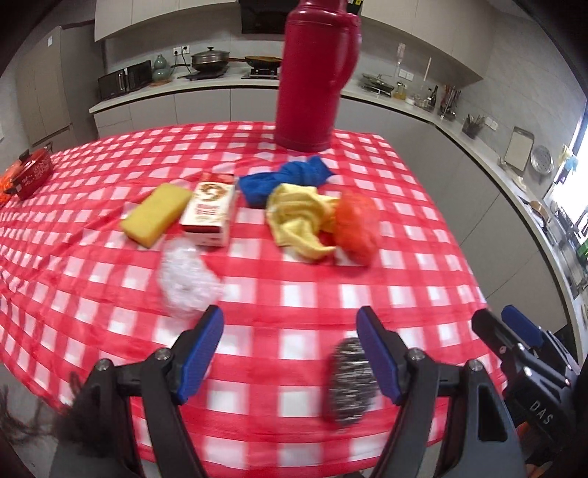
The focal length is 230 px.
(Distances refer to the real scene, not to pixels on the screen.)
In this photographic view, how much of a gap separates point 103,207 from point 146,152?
0.619 feet

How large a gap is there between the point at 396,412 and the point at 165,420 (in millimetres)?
207

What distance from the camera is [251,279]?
0.773 ft

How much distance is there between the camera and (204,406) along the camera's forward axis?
0.15m

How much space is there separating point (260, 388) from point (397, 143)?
6.523ft

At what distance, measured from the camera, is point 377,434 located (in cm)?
14.2

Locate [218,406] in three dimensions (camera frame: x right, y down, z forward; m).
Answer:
(-0.058, 0.133, 0.152)

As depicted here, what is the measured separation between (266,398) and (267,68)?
6.305 ft

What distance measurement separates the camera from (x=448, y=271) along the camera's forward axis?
270mm

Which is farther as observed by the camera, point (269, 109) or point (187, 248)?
point (269, 109)

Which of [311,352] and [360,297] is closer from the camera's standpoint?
[311,352]

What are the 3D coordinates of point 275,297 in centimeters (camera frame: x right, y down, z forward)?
(-1.2, 4.7, 22.6)

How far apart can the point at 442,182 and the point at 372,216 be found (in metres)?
1.68

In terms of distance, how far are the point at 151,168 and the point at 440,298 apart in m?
0.52

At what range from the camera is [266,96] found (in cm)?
128.8

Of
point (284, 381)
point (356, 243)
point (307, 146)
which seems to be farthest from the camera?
point (307, 146)

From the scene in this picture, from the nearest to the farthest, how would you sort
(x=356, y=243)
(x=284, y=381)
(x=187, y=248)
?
(x=284, y=381)
(x=187, y=248)
(x=356, y=243)

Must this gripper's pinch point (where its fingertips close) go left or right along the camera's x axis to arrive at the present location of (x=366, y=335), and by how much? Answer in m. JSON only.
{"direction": "right", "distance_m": 0.039}

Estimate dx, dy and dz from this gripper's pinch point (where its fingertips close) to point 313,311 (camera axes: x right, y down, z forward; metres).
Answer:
(0.027, 0.026, 0.089)

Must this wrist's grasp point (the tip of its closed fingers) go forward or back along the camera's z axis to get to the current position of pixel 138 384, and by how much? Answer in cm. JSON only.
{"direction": "back", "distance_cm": 7.0}

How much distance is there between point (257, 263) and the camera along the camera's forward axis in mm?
249

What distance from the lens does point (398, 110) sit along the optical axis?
1366 mm

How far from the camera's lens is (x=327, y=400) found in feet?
0.54

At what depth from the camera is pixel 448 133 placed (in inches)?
48.13

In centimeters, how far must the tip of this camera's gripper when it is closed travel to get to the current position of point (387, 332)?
6.2

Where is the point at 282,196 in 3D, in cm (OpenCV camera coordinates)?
(-0.5, -6.3, 25.4)

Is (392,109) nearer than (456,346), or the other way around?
(456,346)
